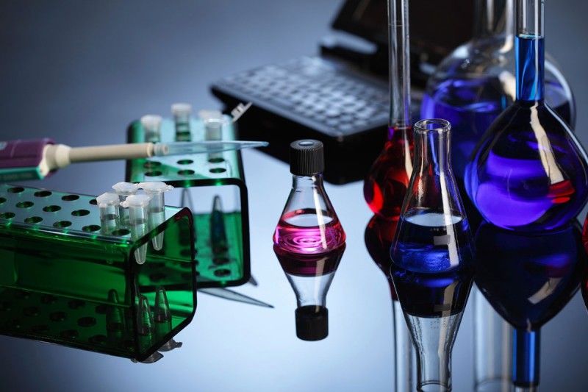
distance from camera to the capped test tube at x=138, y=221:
90 centimetres.
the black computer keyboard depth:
122 centimetres.
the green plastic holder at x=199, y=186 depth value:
101 centimetres.
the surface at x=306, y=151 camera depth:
96 centimetres.
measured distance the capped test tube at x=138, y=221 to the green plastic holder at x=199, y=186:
11 centimetres.
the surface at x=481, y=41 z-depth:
111 centimetres.
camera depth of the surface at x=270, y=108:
120 centimetres.
